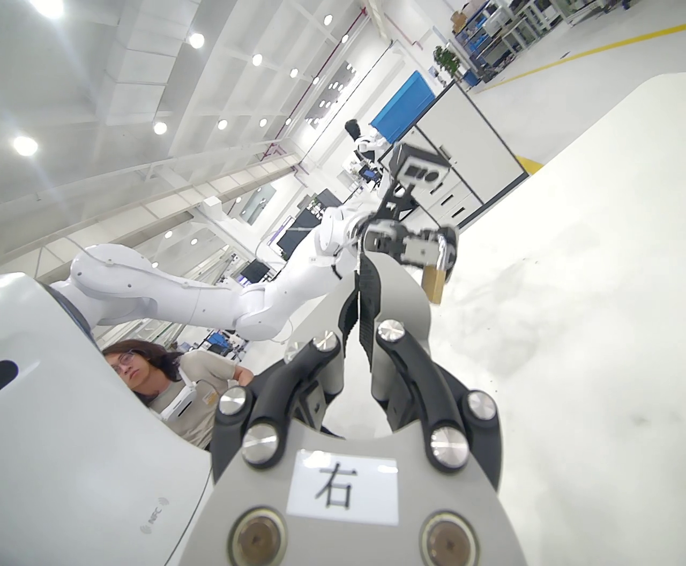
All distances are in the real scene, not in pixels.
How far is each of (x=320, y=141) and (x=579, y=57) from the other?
4.641 meters

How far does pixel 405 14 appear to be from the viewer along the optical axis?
475.4 centimetres

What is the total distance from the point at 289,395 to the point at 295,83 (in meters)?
6.445

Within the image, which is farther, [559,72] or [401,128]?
[559,72]

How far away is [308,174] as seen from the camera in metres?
6.035

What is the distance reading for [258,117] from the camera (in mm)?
5083

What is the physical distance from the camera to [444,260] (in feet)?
0.936

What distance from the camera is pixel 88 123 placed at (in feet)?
8.806

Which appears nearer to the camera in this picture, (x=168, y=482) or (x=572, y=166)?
(x=168, y=482)

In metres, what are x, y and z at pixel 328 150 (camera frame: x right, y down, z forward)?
(-0.342, -2.791, 5.874)

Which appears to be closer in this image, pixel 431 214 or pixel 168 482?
pixel 168 482

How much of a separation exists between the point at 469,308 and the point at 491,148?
179.4cm

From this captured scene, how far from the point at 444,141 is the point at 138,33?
3.359 m

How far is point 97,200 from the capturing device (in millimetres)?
3348

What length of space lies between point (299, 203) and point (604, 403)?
19.376 feet

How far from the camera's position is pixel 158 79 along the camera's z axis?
2981 mm

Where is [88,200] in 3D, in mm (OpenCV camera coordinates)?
(-3445, -959, 3225)

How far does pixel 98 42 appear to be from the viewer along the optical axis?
2223 mm

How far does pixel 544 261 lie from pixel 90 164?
4.592 meters

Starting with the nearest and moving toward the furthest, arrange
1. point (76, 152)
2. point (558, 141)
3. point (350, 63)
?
point (558, 141), point (76, 152), point (350, 63)

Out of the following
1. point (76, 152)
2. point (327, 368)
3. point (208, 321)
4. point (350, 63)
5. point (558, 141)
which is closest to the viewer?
point (327, 368)

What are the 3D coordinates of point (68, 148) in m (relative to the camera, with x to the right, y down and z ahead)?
(-3.162, -1.409, 2.669)

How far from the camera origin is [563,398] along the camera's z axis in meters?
0.210
